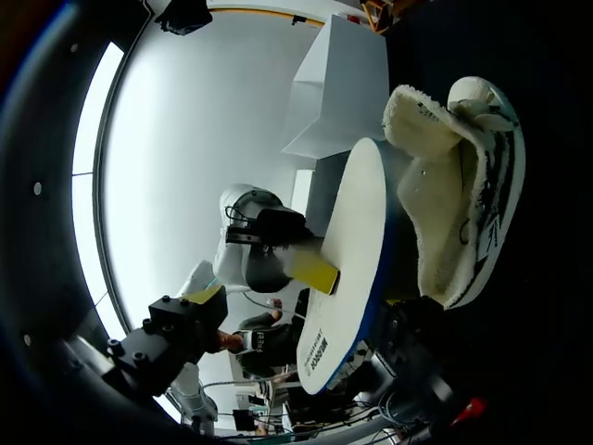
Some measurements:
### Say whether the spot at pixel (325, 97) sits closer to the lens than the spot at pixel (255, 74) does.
yes

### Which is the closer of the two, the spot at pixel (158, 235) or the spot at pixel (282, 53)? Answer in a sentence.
Comparing the spot at pixel (158, 235) and the spot at pixel (282, 53), the smaller distance from the camera belongs to the spot at pixel (282, 53).

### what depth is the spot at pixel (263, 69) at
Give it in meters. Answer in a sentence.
The distance between the lens and the spot at pixel (263, 69) is 1.25 m.

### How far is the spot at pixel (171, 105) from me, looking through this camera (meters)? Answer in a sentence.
The z-distance from the camera to the spot at pixel (171, 105) is 1.17 m.

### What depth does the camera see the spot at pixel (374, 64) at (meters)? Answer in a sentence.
In camera coordinates, the spot at pixel (374, 64) has a depth of 0.28 m.

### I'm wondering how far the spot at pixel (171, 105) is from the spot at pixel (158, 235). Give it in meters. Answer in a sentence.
Between the spot at pixel (158, 235) and the spot at pixel (171, 105), the distance is 1.15 m.

